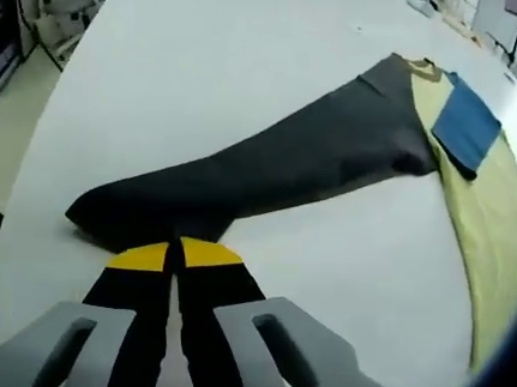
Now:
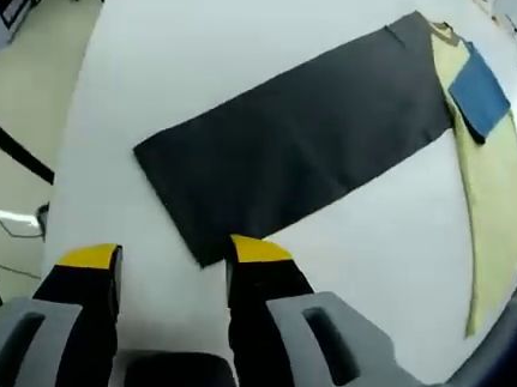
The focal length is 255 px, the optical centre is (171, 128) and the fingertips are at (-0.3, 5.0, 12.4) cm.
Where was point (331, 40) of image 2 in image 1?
[298, 97]
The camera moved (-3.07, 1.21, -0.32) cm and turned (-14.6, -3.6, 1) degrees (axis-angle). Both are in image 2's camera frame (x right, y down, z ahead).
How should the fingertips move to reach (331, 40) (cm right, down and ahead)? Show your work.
Same point in image 1: (298, 97)
Lens distortion: too large to triangulate
Estimated depth ≈ 19.4 cm
Right of the camera ≈ 15.0 cm
Down from the camera ≈ -8.3 cm
Offset = (right, down, depth) - fingertips = (15.0, -8.3, 19.4) - (-0.3, 5.0, 12.4) = (15.3, -13.3, 7.0) cm
Between the fingers? no
